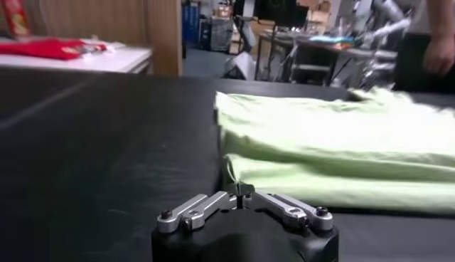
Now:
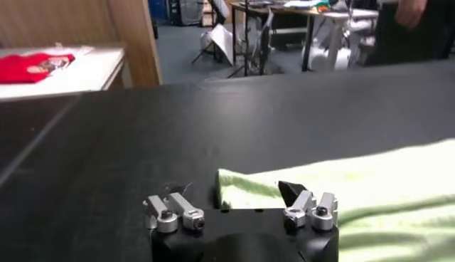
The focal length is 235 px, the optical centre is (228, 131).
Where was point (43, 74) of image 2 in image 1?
[74, 54]
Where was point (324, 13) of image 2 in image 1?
[347, 49]
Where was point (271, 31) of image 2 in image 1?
[294, 65]
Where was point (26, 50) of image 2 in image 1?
[66, 38]
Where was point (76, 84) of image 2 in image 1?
[102, 66]
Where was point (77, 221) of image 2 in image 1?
[72, 157]
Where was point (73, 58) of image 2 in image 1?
[105, 48]
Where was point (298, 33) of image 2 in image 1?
[320, 70]
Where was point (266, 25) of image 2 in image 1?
[290, 56]
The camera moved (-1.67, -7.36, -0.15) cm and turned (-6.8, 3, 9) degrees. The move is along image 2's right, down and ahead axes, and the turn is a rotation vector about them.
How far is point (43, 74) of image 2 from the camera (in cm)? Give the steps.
Same point in image 1: (74, 54)
Lens distortion: small
With the camera's turn undone = (74, 54) rotated by (6.8, -3, -9) degrees = (35, 47)
Shift in y = 47 − 74 = -27 px
Pixels from centre = 47 − 131 = -84 px
Depth = (focal length × move down − pixels from centre × move ahead) / shift = (235 × (-7.36) − (-84) × (-0.15)) / (-27) = (-1729.6 − 12.6) / (-27) = -1742.2 / (-27) = 64.5 cm
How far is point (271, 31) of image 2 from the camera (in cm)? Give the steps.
Same point in image 1: (294, 65)
Lens distortion: small
With the camera's turn undone = (294, 65) rotated by (6.8, -3, -9) degrees = (270, 26)
Shift in y = 26 − 31 = -5 px, too small to triangulate
Estimated depth ≈ 381.9 cm
